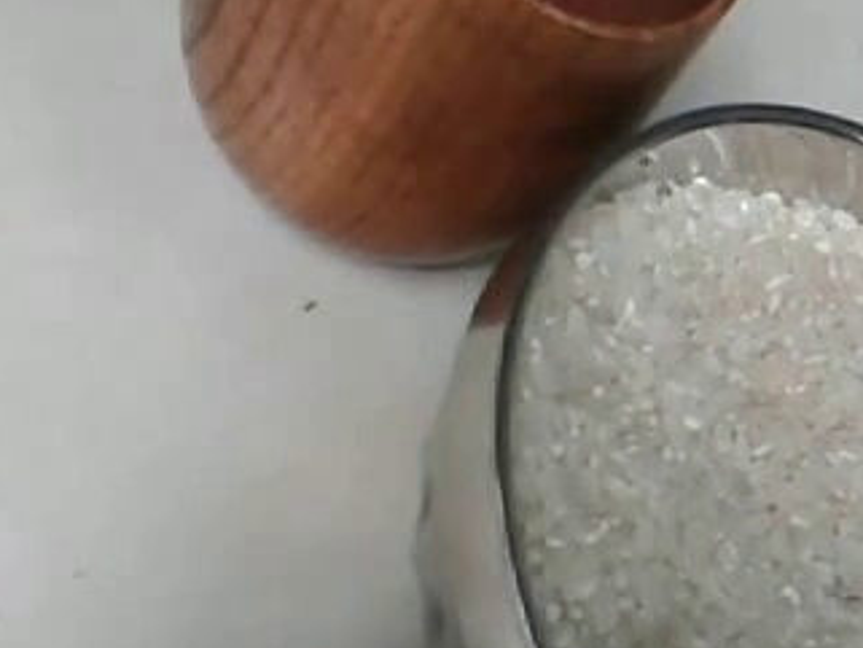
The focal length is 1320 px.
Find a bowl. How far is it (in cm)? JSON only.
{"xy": [409, 100], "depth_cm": 18.5}
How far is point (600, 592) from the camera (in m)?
0.165
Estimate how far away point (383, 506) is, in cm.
22.4
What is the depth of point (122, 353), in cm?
21.0
